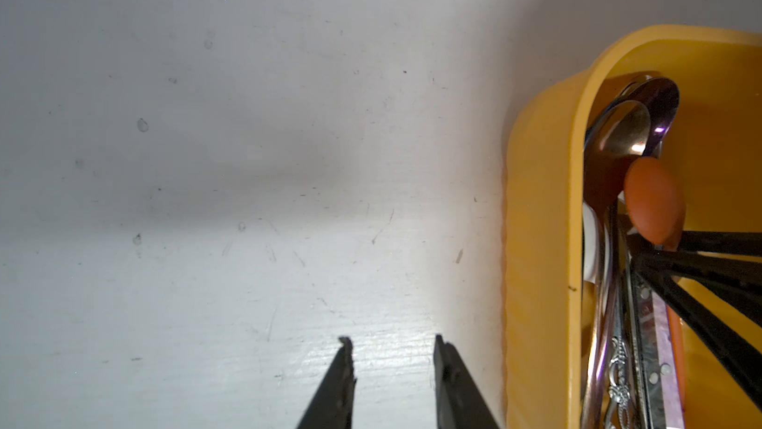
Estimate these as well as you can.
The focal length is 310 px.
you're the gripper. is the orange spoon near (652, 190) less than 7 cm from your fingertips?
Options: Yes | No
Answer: No
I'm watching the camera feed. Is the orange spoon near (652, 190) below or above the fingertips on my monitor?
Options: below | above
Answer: above
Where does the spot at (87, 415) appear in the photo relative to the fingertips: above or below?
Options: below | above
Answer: below
